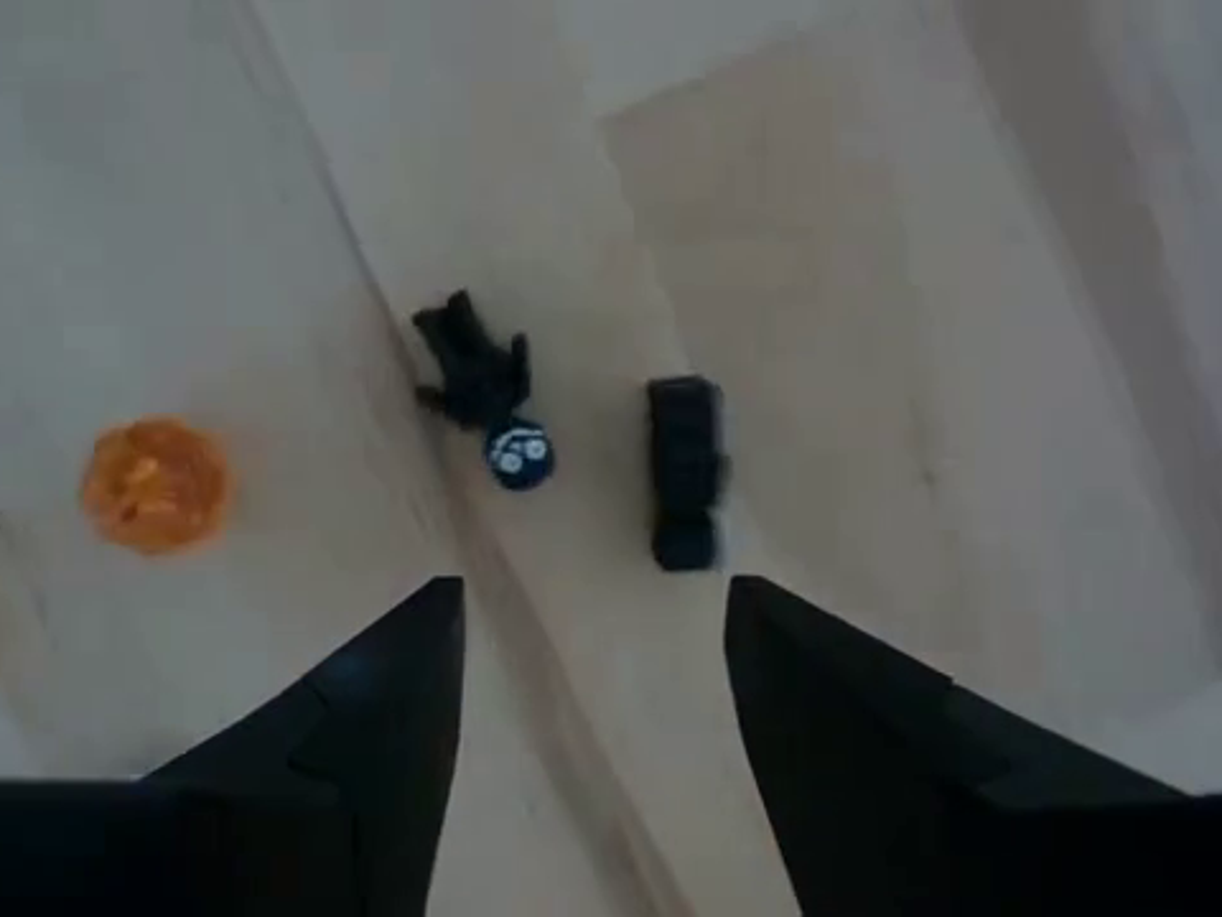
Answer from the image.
### Quick one: depth of the orange trinket? Tell me briefly.
From the lens, the orange trinket is about 14.0 cm away.

### What's the grasp width for the orange trinket? Tell me briefly.
The estimated width of the orange trinket is 2.5 cm.

